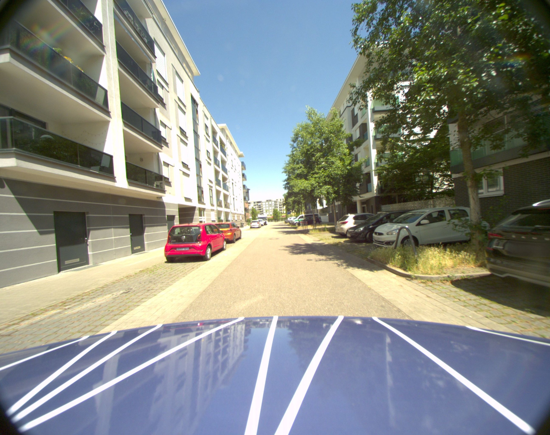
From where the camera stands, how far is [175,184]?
14776mm

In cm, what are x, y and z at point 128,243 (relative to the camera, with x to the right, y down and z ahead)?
(-742, 120, 968)

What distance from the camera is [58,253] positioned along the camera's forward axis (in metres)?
6.70

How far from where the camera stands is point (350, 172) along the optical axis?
1560cm

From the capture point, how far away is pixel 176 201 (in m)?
14.7

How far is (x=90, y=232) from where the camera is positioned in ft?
25.6

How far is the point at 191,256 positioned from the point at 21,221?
188 inches

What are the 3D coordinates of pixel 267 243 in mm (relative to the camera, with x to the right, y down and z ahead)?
(-576, 1577, 12558)

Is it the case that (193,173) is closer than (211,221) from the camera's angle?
Yes

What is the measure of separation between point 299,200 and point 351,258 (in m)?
18.8

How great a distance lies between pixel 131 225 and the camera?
10227mm

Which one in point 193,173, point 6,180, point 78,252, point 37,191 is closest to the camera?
point 6,180

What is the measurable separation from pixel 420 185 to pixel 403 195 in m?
1.47

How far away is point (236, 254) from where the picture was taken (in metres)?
9.41

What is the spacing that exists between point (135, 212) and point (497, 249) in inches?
523

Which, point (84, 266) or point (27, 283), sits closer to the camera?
point (27, 283)

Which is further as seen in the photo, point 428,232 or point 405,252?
point 428,232

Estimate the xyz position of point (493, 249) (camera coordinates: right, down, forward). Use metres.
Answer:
(3.71, 0.51, 3.30)

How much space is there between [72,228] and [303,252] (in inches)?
366

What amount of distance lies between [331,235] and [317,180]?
4901mm

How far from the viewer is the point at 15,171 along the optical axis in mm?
5191

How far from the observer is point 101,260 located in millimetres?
8149

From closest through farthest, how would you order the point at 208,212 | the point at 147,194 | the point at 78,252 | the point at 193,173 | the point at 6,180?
the point at 6,180 < the point at 78,252 < the point at 147,194 < the point at 193,173 < the point at 208,212
